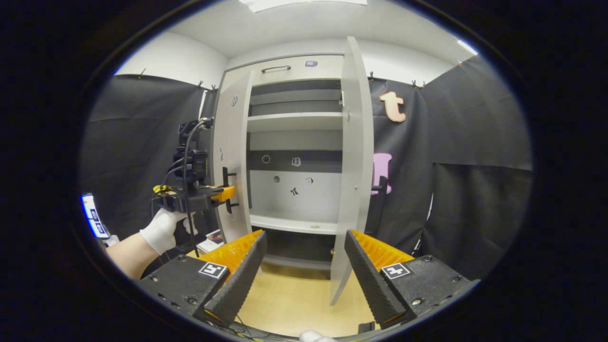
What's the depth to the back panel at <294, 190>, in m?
Approx. 0.872 meters.
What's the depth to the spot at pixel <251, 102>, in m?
Approx. 0.703 meters.
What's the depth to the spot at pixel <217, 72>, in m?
Approx. 1.005 meters.
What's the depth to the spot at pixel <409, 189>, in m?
Approx. 0.941 meters.
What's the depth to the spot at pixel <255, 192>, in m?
Approx. 0.911 meters.
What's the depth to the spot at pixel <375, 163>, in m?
Approx. 0.960 meters.
